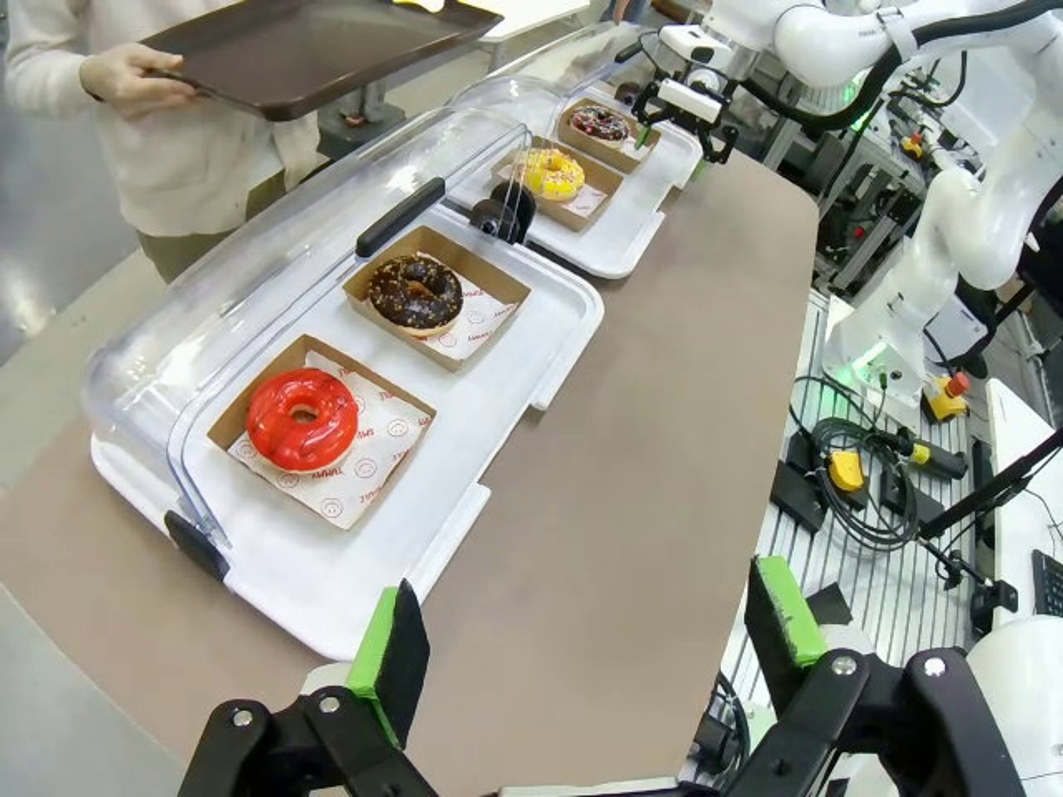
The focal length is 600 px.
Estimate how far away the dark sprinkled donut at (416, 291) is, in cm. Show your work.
Actual size ≈ 9.0 cm
Edge pixels: (380, 267), (456, 318)
Size in pixels = √((456 − 380)² + (318 − 267)²) = 92 px
Distance = focal length × actual size ÷ size in pixels = 600 × 9.0 ÷ 92 = 58.7 cm
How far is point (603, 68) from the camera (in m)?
0.627
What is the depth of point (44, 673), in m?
0.766
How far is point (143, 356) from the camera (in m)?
0.310
